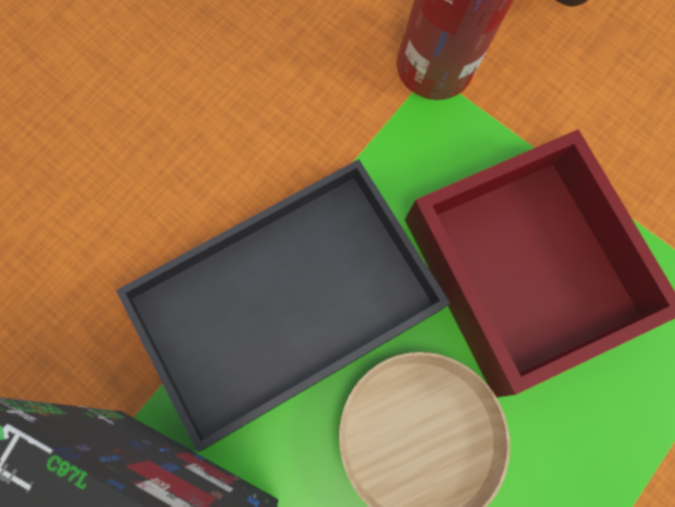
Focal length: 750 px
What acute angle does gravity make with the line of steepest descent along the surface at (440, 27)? 0°
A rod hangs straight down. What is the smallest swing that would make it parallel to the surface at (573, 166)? 0°
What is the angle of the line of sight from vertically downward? 14°
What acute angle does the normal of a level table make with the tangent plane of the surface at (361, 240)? 90°
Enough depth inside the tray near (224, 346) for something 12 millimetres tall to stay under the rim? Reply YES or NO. YES
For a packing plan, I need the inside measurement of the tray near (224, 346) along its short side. 96 millimetres
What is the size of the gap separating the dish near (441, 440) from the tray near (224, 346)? 9 millimetres
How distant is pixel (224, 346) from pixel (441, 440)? 140 millimetres
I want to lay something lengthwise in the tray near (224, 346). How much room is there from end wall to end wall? 160 millimetres
